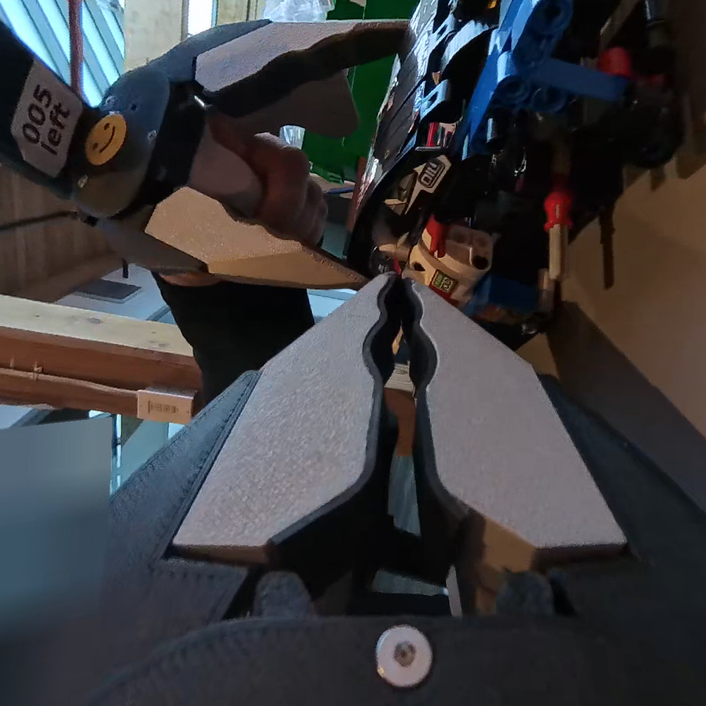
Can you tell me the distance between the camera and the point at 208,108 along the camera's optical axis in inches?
8.82

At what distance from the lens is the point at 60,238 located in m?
4.625

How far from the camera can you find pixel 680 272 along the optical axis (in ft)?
0.314

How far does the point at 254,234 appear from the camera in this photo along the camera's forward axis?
7.05 inches

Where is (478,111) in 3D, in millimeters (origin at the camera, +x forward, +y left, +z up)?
(109, -31, 59)

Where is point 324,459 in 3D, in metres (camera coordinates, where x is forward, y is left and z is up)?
(0.079, 0.004, -0.017)

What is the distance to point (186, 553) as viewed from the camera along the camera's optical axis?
0.223 ft

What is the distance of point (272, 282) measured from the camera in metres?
0.181

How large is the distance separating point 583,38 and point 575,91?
25 millimetres

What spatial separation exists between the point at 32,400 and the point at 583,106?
52.54 inches

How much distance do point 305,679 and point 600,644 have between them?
0.031m

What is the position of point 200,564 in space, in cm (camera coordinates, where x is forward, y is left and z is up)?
(6.7, 1.9, -2.7)

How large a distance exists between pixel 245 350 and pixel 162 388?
33.39 inches

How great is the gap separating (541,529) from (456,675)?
2.4 centimetres

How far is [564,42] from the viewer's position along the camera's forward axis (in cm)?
10.4

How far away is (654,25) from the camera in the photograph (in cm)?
9.2

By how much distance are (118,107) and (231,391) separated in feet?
0.649

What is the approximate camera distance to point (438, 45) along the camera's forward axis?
0.131 m
